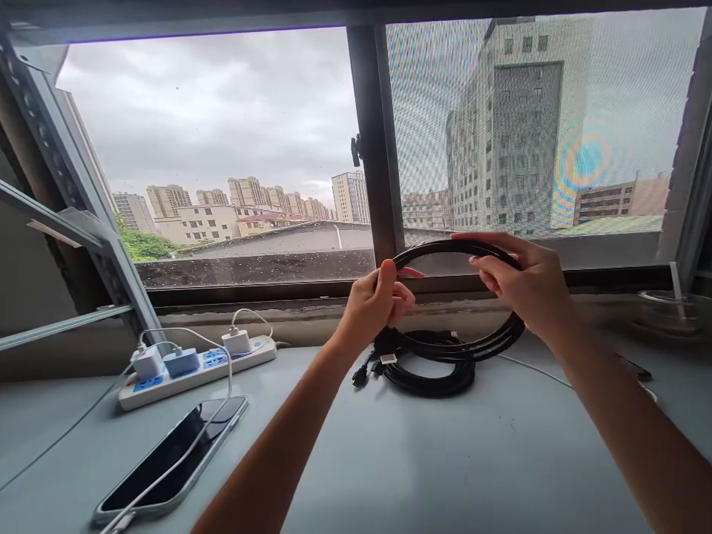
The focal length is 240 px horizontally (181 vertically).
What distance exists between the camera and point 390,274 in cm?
22.7

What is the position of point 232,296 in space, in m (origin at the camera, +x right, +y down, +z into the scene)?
(-0.487, 0.156, 1.046)

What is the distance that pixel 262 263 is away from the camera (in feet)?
2.112

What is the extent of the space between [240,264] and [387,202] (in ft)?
1.400

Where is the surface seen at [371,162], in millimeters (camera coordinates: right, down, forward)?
(33, -285, 484)

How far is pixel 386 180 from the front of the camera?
49.5 cm

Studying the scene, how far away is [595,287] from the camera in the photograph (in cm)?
47.5

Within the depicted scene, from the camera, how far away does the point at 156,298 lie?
3.753 ft

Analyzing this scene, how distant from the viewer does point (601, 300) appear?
1.458 ft

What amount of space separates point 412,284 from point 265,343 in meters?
0.377

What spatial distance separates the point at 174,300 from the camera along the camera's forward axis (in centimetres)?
113.0

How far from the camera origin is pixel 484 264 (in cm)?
17.2

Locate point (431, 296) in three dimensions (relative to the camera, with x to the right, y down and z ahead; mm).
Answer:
(192, 100, 577)

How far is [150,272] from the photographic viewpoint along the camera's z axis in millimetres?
707
